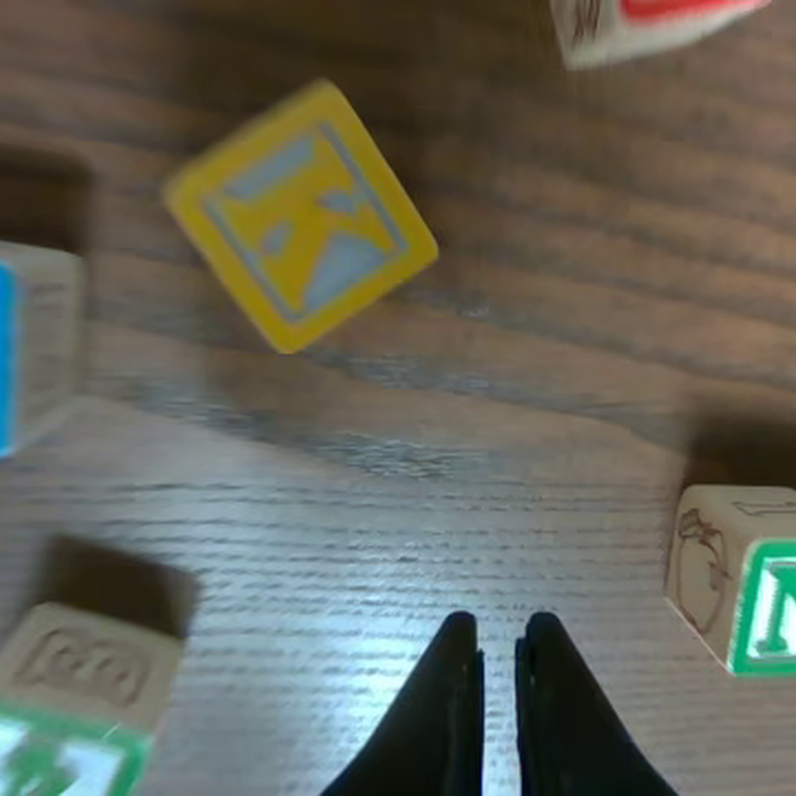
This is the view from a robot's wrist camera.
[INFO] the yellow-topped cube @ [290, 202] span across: 3 cm
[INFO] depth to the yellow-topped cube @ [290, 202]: 11 cm
